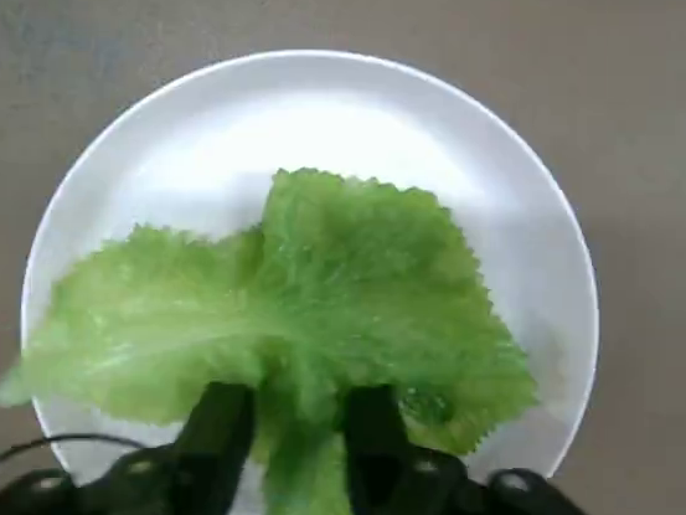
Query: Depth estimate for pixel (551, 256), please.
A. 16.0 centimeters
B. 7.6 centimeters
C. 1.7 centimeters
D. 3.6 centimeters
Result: A. 16.0 centimeters
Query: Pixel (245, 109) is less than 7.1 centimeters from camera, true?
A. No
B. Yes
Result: A. No
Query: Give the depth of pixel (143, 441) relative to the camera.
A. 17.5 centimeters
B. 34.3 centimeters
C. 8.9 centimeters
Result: A. 17.5 centimeters
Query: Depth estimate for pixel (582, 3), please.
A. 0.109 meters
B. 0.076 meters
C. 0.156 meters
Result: C. 0.156 meters
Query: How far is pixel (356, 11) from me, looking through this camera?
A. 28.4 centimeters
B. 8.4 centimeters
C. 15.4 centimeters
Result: C. 15.4 centimeters
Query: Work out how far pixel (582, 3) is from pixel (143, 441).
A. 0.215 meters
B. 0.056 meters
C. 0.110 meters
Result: A. 0.215 meters
